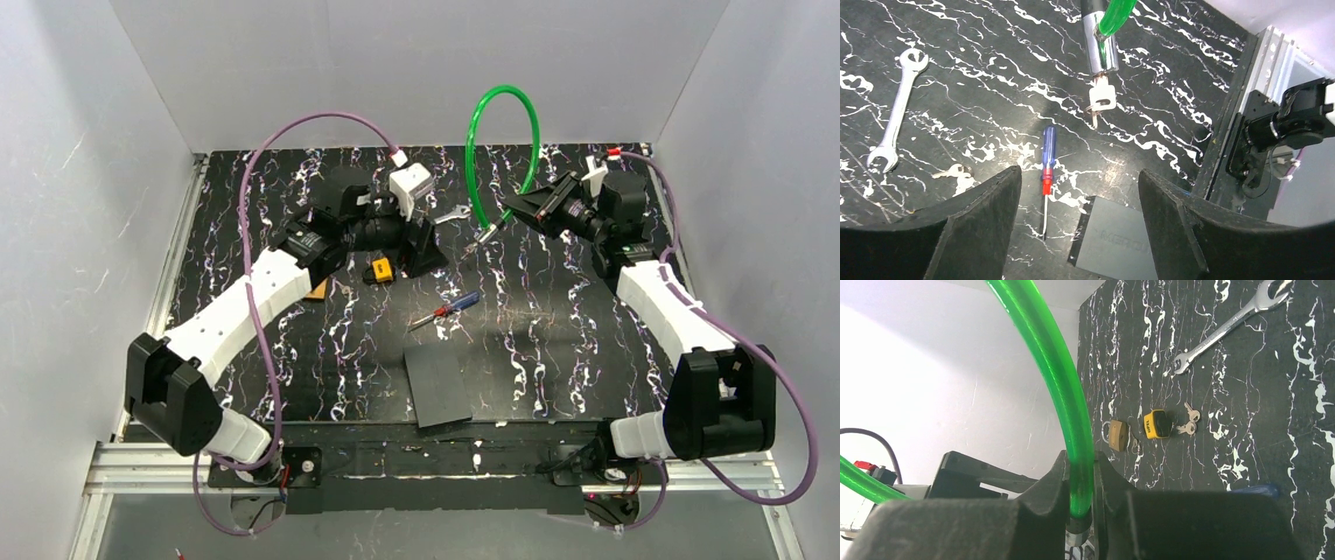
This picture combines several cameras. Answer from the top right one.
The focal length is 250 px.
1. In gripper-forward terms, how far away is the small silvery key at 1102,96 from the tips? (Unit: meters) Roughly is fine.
0.05
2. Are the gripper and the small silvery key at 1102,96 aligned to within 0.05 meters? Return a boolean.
true
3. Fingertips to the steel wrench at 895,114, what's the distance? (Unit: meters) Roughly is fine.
0.33
